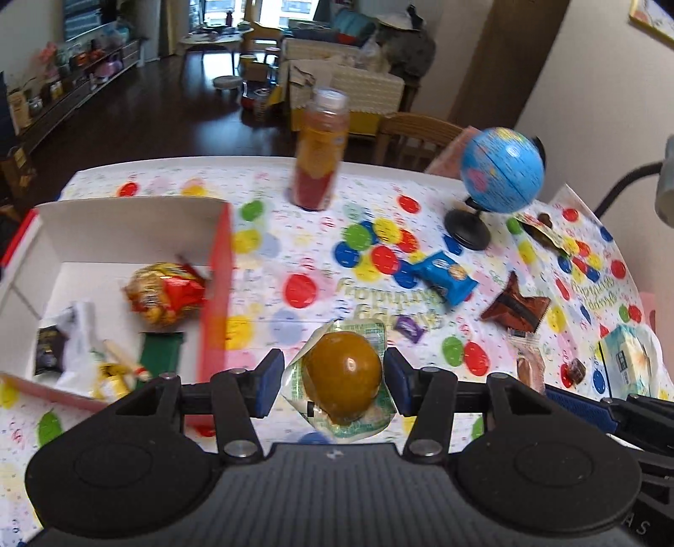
> In the real world, how long is the blue cookie packet at x=438, y=268? Answer in a sentence.
Taking its longest dimension, the blue cookie packet at x=438, y=268 measures about 8.0 centimeters.
> Between the box at x=80, y=249 and the globe at x=501, y=164, which is further from where the shot was taken? Answer in a sentence.
Between the globe at x=501, y=164 and the box at x=80, y=249, the one lying at greater depth is the globe.
> Estimate how far from the lens the blue cookie packet at x=438, y=268 is. Answer in a sentence.
Looking through the camera, the blue cookie packet at x=438, y=268 is about 41.8 centimeters away.
